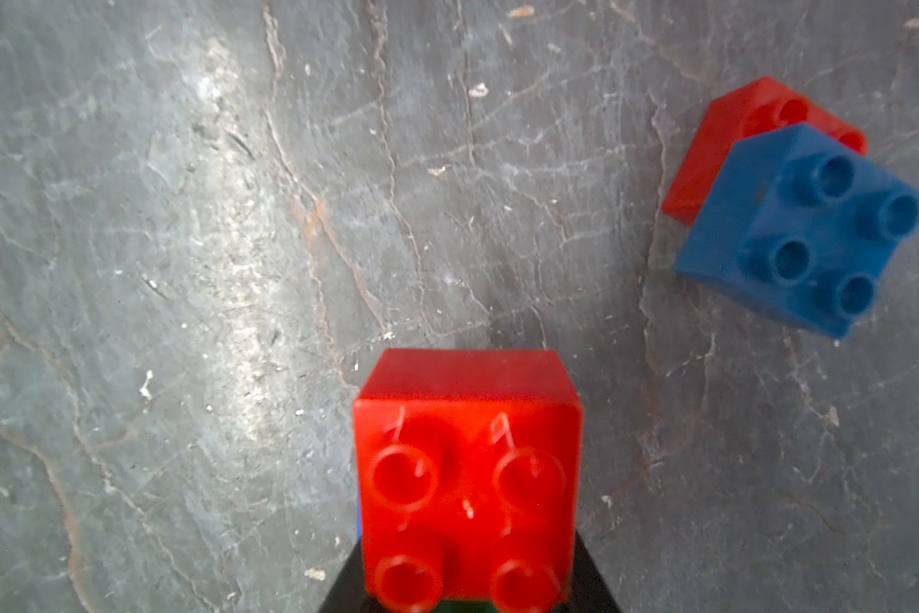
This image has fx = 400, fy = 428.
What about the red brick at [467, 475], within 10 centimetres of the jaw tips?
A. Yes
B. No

A

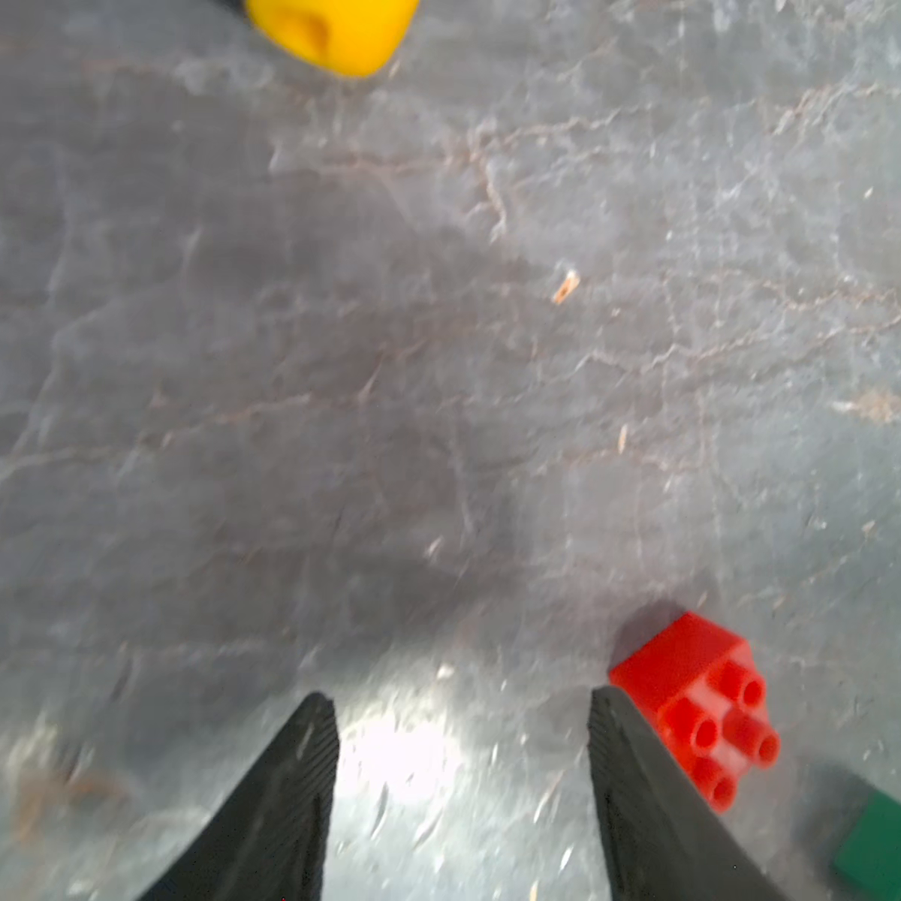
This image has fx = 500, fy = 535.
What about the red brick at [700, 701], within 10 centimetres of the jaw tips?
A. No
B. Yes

B

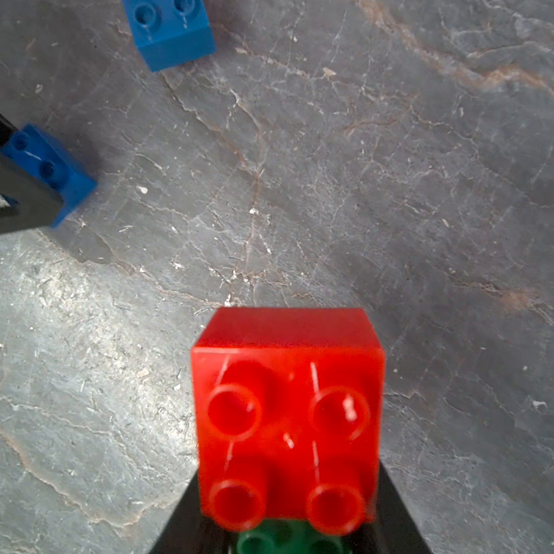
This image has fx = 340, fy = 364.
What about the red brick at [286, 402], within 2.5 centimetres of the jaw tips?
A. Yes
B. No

B

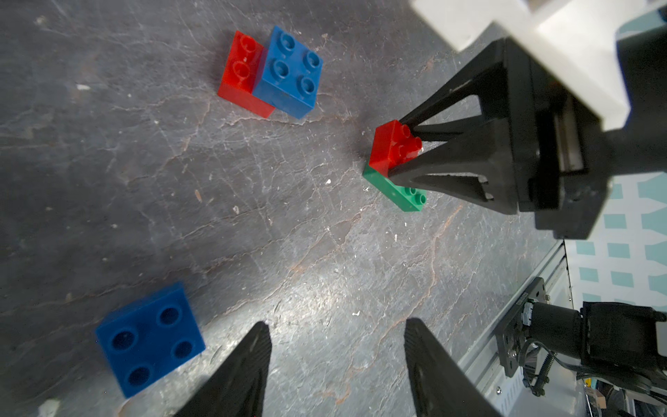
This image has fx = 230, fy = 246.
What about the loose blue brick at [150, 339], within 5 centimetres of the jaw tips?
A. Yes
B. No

B

